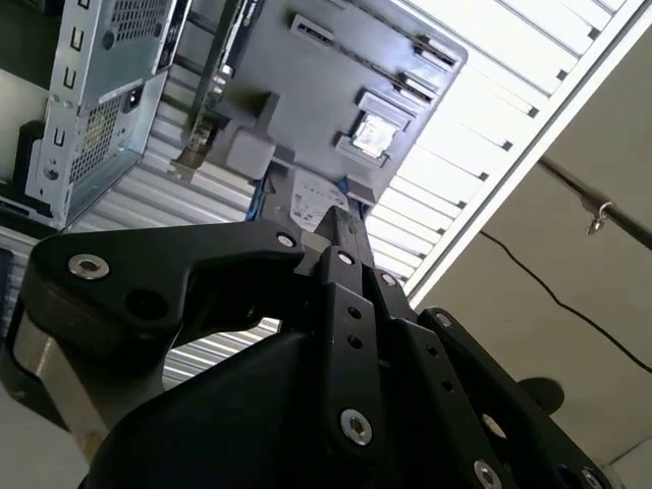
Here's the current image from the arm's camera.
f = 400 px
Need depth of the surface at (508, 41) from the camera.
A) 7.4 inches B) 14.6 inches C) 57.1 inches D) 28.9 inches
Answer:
B)
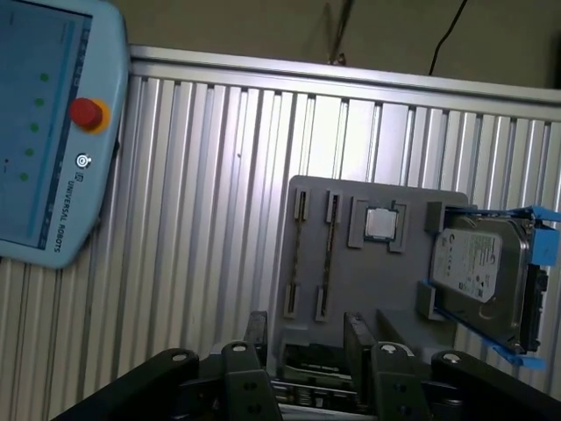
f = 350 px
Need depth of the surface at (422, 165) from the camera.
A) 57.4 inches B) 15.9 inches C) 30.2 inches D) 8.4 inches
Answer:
B)
